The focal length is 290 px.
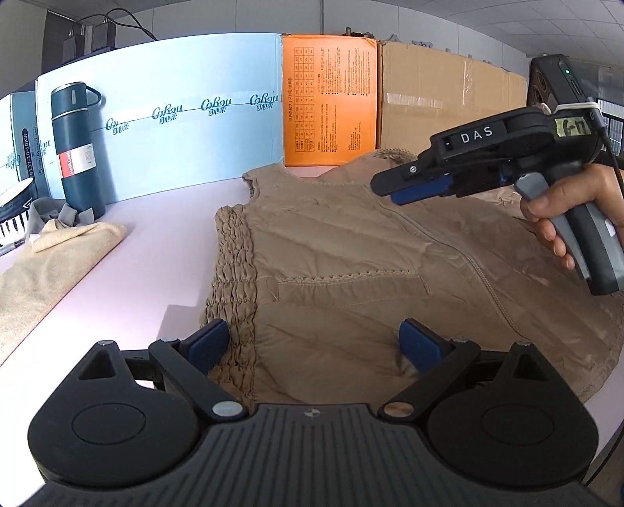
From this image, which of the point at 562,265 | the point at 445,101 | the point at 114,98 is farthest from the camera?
the point at 445,101

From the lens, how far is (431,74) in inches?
19.59

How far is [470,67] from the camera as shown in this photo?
1.599 feet

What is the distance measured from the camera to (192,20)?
273.8cm

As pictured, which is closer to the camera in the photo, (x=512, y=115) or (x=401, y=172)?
(x=512, y=115)

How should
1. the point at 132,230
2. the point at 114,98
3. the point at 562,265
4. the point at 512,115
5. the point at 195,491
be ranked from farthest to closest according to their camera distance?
the point at 114,98 > the point at 132,230 > the point at 562,265 > the point at 512,115 > the point at 195,491

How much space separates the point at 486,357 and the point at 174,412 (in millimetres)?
94

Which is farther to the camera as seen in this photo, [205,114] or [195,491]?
[205,114]

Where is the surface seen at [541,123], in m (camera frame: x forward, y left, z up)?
(0.127, -0.144, 0.082)

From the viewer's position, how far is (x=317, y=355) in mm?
139

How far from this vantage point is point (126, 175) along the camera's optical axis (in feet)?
1.39

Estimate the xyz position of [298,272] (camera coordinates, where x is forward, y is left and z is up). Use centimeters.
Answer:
(18.8, 0.9, -1.1)

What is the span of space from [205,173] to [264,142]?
12.4 centimetres

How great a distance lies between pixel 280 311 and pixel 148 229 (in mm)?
252

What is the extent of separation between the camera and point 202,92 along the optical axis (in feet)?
1.38

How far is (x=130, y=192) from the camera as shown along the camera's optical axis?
1.448 ft

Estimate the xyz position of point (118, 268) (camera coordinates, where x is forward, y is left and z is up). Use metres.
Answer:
(0.240, 0.190, -0.014)

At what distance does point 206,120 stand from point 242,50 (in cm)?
14.4

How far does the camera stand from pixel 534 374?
6.5cm

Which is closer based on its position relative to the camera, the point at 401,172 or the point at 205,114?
the point at 401,172

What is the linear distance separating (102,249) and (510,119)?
37.6 centimetres

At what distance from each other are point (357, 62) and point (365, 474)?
631mm

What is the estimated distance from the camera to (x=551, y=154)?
5.77 inches
